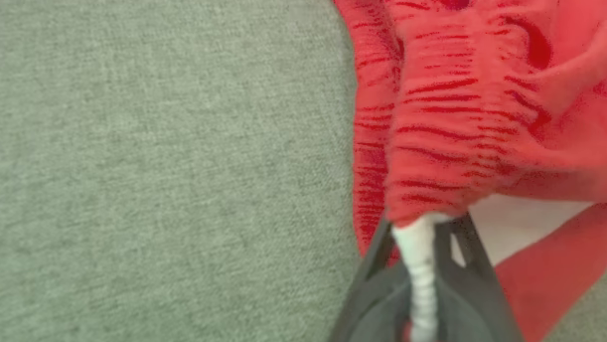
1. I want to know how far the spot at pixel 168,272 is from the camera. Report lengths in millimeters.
128 millimeters
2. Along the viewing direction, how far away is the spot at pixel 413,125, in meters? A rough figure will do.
0.10 meters
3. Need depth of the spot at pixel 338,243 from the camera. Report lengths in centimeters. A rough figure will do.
13 centimeters
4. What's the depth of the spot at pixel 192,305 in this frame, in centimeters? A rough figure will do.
12 centimeters
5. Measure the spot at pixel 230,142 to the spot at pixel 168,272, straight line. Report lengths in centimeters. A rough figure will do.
4 centimeters
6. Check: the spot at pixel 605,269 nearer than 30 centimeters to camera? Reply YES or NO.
YES
